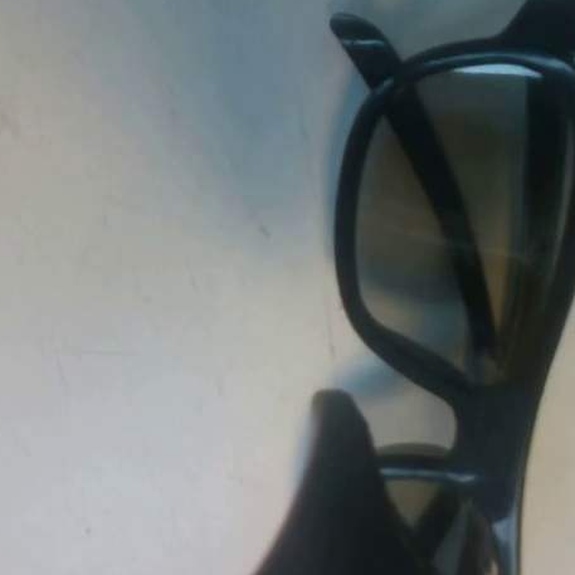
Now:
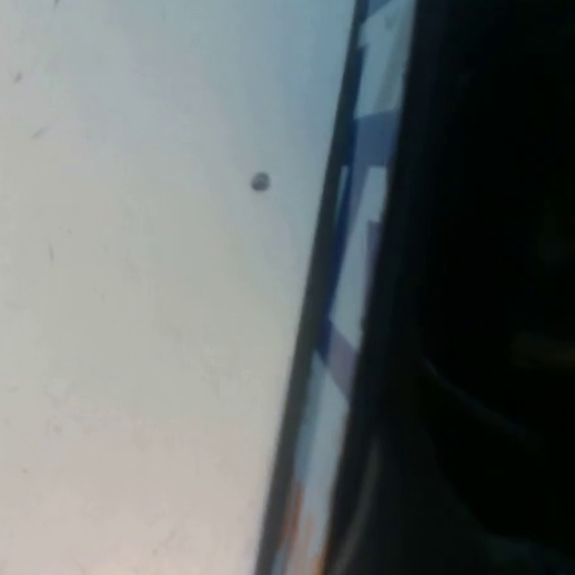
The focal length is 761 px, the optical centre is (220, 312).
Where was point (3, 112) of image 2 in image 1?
out of view
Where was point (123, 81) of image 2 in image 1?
out of view
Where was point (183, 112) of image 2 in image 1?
out of view
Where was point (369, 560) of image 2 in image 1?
on the gripper
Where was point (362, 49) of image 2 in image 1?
out of view
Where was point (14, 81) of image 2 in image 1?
out of view
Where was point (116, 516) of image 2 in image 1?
out of view
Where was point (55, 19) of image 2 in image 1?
out of view
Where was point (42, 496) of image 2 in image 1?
out of view
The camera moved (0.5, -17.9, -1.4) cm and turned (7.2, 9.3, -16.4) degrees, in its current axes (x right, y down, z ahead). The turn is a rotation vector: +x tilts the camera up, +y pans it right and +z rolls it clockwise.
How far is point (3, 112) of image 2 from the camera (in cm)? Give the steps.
Same point in image 1: out of view, so can't triangulate
Estimated depth ≈ 13.8 cm
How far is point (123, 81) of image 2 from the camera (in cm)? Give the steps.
Same point in image 1: out of view, so can't triangulate
Estimated depth ≈ 13.8 cm
